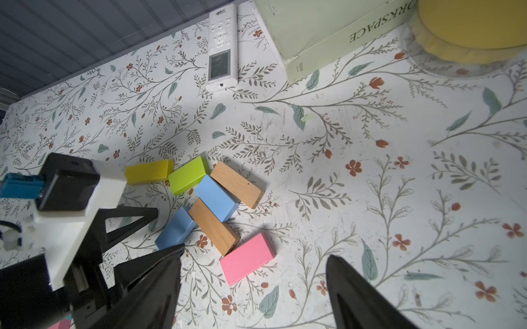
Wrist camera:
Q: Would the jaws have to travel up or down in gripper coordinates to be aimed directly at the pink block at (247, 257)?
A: down
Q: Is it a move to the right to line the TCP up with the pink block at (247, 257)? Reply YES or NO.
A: NO
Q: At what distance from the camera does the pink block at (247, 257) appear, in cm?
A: 21.1
